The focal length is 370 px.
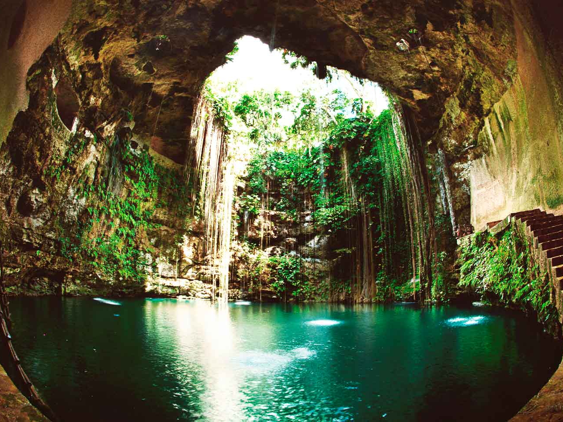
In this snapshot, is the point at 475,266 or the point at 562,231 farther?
the point at 475,266

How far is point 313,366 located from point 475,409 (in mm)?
1604

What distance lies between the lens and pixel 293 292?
14.2 metres

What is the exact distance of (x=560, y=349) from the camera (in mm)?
3696

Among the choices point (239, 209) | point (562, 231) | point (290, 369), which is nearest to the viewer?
point (290, 369)

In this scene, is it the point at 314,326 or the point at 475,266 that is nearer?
the point at 314,326

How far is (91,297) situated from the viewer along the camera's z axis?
31.0 ft

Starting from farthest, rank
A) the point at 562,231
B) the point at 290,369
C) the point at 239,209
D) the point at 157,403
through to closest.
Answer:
the point at 239,209, the point at 562,231, the point at 290,369, the point at 157,403

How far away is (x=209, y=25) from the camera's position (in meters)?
7.90

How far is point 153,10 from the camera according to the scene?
7042 millimetres

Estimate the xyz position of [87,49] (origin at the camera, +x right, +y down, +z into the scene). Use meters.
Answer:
(-3.78, -3.15, 7.28)

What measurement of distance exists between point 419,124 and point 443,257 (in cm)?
385

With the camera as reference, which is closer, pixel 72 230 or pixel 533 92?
pixel 533 92

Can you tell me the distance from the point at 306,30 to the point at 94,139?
6.01 meters

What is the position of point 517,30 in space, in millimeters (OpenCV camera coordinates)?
(3404, -2602, 5238)

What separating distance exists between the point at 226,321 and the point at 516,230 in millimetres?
5583

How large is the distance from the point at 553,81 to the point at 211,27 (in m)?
6.43

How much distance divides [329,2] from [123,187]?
26.0 feet

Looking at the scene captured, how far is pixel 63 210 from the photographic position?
9071 millimetres

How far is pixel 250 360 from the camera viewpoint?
401cm

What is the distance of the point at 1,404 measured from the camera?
1.89 m

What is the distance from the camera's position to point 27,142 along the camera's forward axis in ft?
24.3

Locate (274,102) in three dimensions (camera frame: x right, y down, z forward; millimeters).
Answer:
(-292, -4764, 16247)
